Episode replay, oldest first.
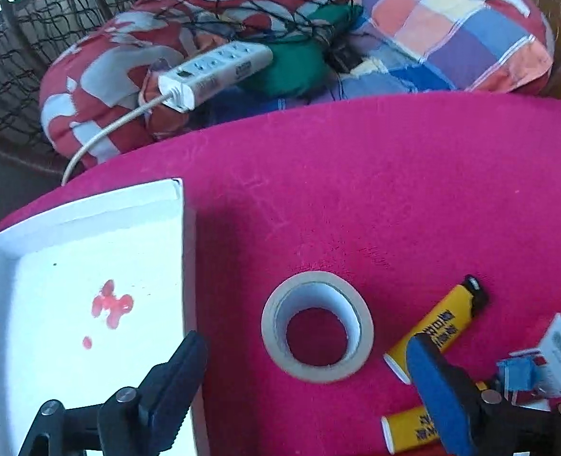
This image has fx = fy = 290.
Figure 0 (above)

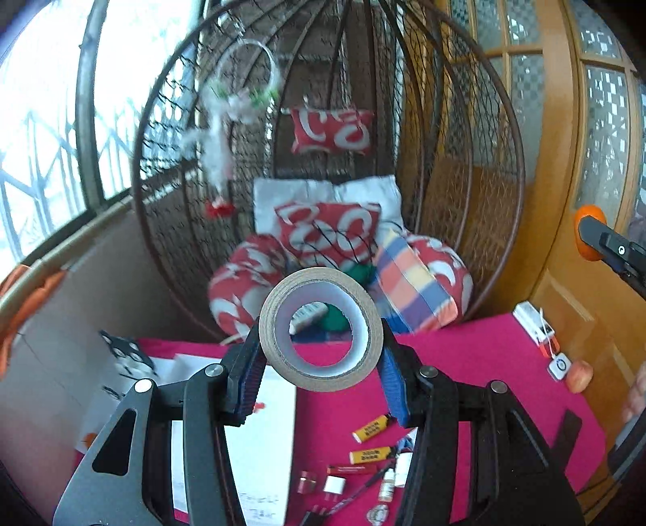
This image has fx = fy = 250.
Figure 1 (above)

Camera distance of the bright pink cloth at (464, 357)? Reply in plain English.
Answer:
I'd estimate 48.3 cm.
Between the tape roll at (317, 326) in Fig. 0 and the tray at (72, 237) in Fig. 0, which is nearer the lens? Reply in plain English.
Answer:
That's the tape roll.
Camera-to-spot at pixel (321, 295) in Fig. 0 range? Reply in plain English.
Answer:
Depth: 14.5 cm.
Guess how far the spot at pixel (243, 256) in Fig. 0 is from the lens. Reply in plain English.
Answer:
Looks like 19.1 cm.
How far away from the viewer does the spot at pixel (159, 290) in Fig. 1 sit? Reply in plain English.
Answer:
Maybe 68.9 cm.
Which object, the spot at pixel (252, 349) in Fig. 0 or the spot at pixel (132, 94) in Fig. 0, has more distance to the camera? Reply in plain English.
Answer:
The spot at pixel (132, 94) in Fig. 0 is the farther one.
